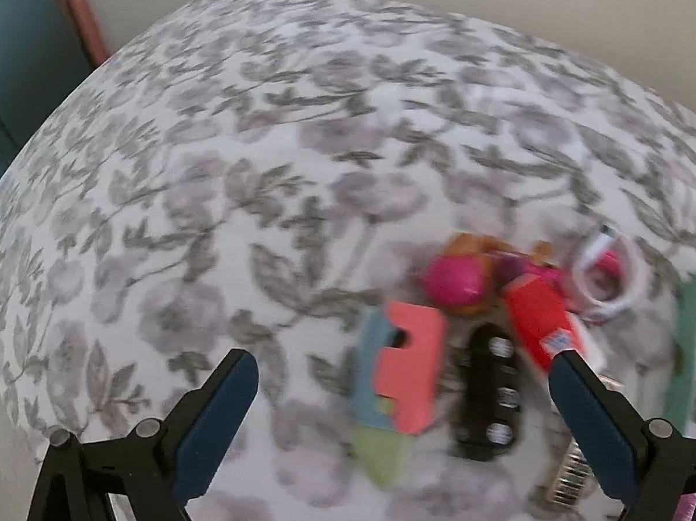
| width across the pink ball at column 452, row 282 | 3 cm |
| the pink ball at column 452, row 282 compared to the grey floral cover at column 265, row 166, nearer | the pink ball |
